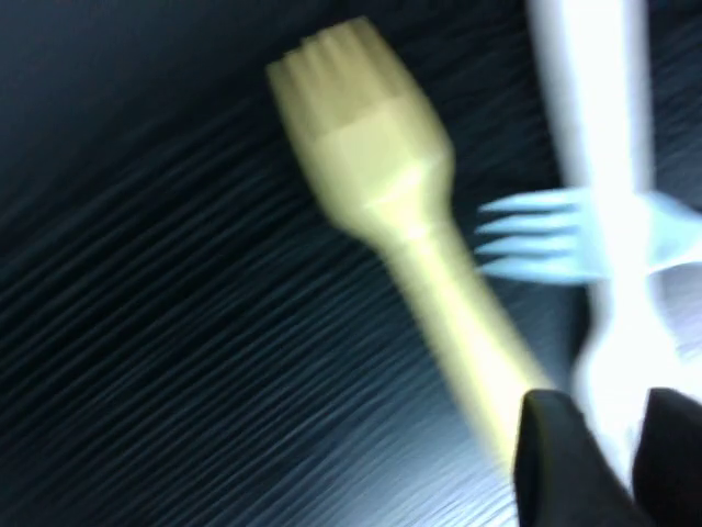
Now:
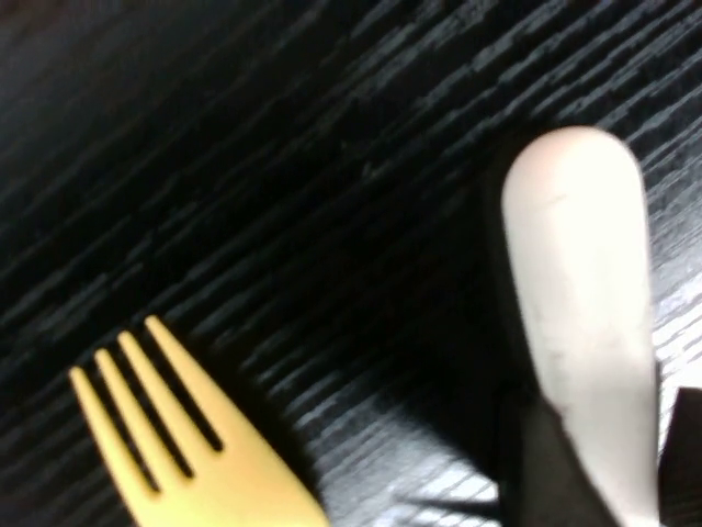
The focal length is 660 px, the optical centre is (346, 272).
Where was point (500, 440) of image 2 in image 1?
on the gripper
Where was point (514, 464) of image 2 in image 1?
on the gripper
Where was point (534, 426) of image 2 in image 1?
on the gripper
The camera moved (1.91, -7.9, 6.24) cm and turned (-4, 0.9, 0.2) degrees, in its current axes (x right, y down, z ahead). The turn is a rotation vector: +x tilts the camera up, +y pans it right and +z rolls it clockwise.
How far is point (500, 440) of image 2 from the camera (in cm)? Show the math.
In image 1: it moves with the camera, so can't triangulate
Depth by eye ≈ 10.1 cm
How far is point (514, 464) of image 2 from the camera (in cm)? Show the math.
In image 1: it moves with the camera, so can't triangulate
Depth by eye ≈ 8.8 cm
